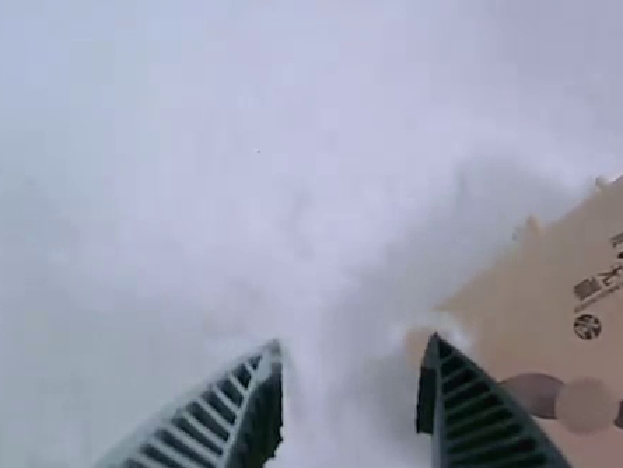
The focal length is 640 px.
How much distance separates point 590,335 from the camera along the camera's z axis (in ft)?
0.394

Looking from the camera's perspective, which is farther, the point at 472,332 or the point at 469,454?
the point at 472,332

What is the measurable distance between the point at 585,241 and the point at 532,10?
11.6cm

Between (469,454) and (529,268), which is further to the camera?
(529,268)

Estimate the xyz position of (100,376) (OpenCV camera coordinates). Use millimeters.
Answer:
(-61, 41, 184)

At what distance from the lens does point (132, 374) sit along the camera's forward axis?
0.603 feet

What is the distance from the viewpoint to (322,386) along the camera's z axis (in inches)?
7.12

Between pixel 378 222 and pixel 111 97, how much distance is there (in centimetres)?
9.9

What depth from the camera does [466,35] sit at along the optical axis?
215mm

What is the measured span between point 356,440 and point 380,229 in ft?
0.204

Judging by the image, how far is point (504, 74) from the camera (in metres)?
0.210

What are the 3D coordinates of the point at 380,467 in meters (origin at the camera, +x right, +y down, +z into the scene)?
(0.019, 0.063, 0.174)

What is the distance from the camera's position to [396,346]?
18.4cm

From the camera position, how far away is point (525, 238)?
0.191 m

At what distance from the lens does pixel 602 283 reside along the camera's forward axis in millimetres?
124

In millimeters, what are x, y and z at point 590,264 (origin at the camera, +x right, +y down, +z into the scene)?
(55, 6, 128)

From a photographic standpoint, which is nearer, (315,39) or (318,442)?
(318,442)

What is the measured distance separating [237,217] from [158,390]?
0.184 feet

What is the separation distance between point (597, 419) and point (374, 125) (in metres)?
0.116

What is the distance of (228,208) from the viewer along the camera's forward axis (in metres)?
0.199

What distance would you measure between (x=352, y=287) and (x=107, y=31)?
12.4 centimetres

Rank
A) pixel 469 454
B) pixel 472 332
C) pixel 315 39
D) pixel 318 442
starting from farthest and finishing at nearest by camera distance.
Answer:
pixel 315 39
pixel 318 442
pixel 472 332
pixel 469 454

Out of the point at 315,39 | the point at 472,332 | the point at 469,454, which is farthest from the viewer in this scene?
the point at 315,39
